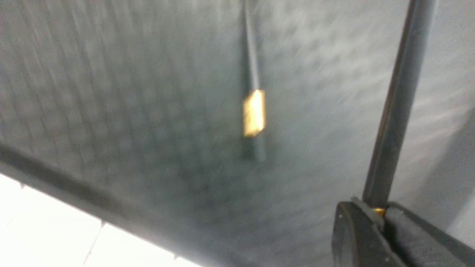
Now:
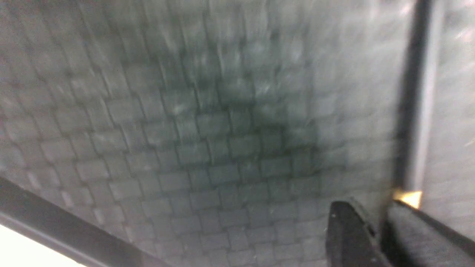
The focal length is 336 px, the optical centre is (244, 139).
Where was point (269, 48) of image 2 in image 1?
[132, 24]
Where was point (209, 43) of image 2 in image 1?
[93, 25]
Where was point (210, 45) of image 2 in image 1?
[93, 25]
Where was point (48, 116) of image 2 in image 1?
out of view
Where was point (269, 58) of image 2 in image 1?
[134, 31]
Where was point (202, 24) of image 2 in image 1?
[86, 13]
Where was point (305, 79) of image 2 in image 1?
[160, 43]
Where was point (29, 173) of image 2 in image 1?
out of view
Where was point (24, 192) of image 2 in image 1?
out of view
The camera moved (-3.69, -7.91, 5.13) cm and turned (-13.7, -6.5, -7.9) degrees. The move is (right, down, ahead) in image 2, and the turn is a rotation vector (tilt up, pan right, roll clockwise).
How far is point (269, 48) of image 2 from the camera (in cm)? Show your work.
Match in image 1: (132, 24)
Lens distortion: small
Corrected for the turn = (132, 24) rotated by (13.7, 6.5, 7.9) degrees = (186, -84)
Parallax in y = -84 - 48 = -132 px
Pixels from centre = -84 - 139 = -223 px
Depth = (focal length * move down - pixels from centre * move ahead) / parallax = (336 * (-7.91) - (-223) * 5.13) / (-132) = (-2657.76 - (-1143.99)) / (-132) = -1513.77 / (-132) = 11.5 cm
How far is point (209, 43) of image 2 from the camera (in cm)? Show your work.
Match in image 1: (93, 25)
Lens distortion: small
Corrected for the turn = (93, 25) rotated by (13.7, 6.5, 7.9) degrees = (145, -87)
Parallax in y = -87 - 43 = -130 px
Pixels from centre = -87 - 139 = -226 px
Depth = (focal length * move down - pixels from centre * move ahead) / parallax = (336 * (-7.91) - (-226) * 5.13) / (-130) = (-2657.76 - (-1159.38)) / (-130) = -1498.38 / (-130) = 11.5 cm
